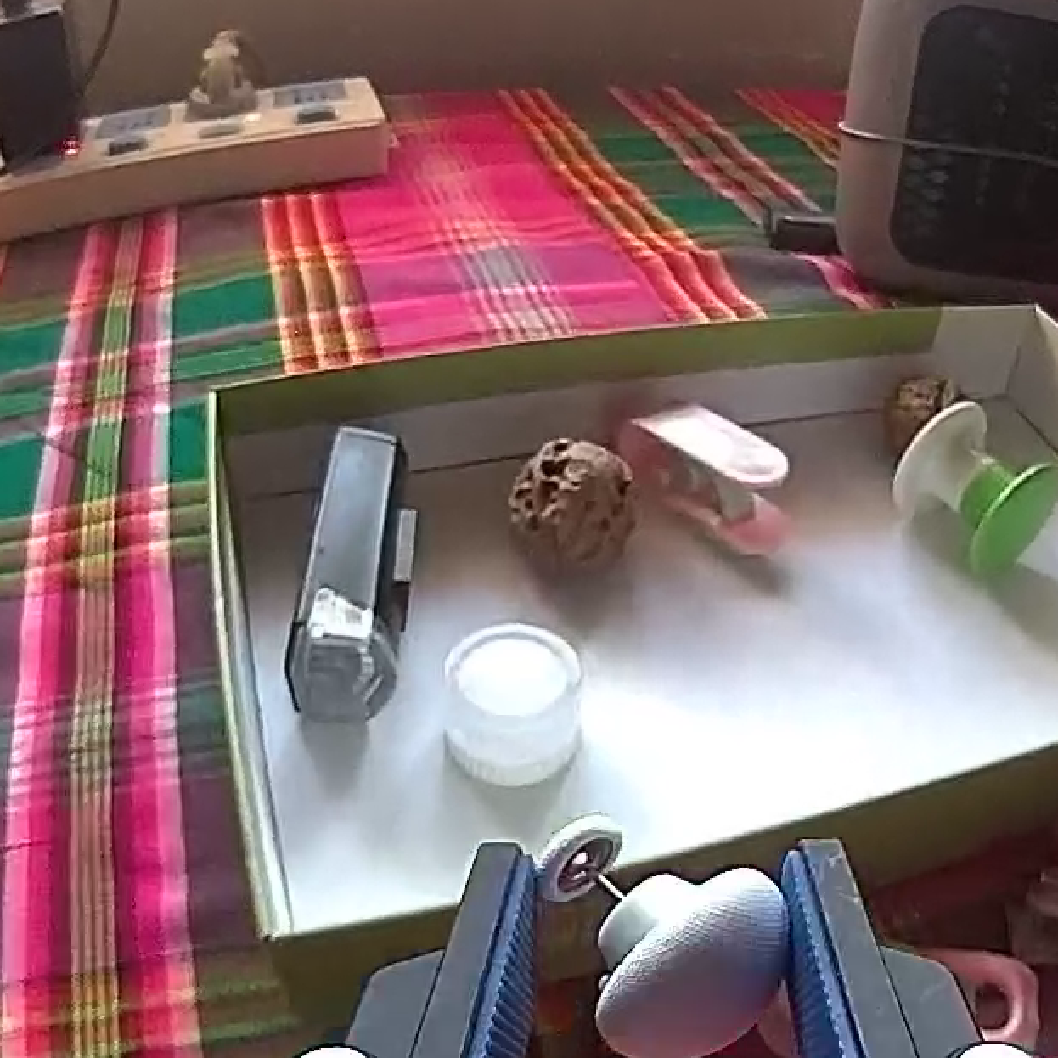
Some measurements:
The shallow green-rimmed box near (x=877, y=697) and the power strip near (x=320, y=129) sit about 328mm from each other.
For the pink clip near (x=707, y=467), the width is 26mm.
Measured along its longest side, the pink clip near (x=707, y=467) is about 45mm.
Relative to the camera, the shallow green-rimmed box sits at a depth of 226mm.
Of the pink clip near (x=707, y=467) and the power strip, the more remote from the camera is the power strip.
